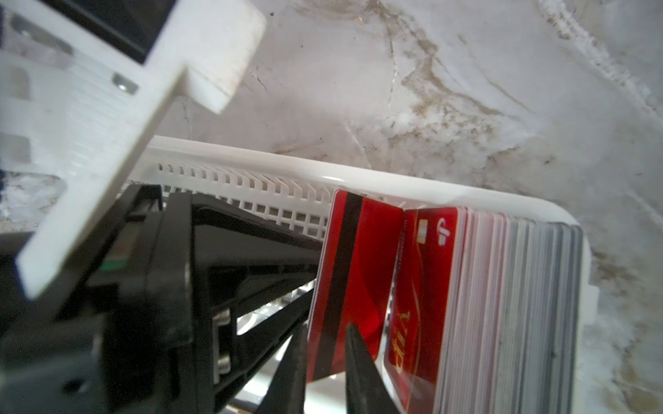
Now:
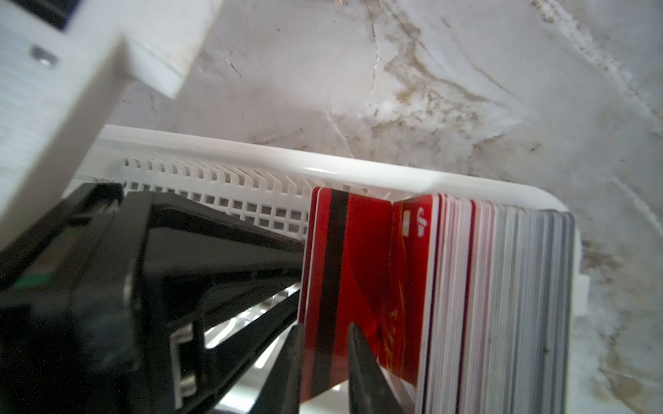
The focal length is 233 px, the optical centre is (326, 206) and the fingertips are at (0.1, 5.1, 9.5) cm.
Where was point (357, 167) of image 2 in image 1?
[375, 177]
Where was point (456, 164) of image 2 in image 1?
[470, 175]
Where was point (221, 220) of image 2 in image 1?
[250, 219]
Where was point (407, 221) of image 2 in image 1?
[424, 229]
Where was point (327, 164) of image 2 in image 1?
[346, 174]
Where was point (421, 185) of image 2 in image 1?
[437, 197]
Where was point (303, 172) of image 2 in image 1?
[323, 181]
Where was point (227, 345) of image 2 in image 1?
[254, 332]
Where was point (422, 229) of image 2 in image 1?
[443, 239]
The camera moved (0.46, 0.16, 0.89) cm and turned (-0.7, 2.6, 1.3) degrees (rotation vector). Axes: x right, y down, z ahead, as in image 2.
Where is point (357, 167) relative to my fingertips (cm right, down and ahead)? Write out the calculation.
Same point in image 1: (375, 177)
Lens distortion: small
Without the rotation = (375, 177) rotated by (0.7, -2.6, -1.3) degrees = (363, 173)
Disparity in x = 363 - 357 = 6 px, too small to triangulate
Depth ≈ 10.0 cm
Right of the camera = (x - centre x) × depth / focal length = (357 - 326) × 10.0 / 233 = 1.3 cm
Down from the camera = (y - centre y) × depth / focal length = (167 - 206) × 10.0 / 233 = -1.7 cm
Offset = (right, down, depth) - fingertips = (1.3, -1.7, 10.0) - (0.1, 5.1, 9.5) = (1.2, -6.8, 0.5) cm
Between the fingers? no
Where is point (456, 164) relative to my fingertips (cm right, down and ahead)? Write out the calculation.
Same point in image 1: (470, 175)
Lens distortion: small
Without the rotation = (470, 175) rotated by (0.7, -2.6, -1.3) degrees = (455, 170)
Disparity in y = 170 - 164 = 6 px, too small to triangulate
Depth ≈ 13.3 cm
Right of the camera ≈ 7.4 cm
Down from the camera ≈ -2.2 cm
Offset = (right, down, depth) - fingertips = (7.4, -2.2, 13.3) - (0.1, 5.1, 9.5) = (7.3, -7.3, 3.8) cm
Between the fingers? no
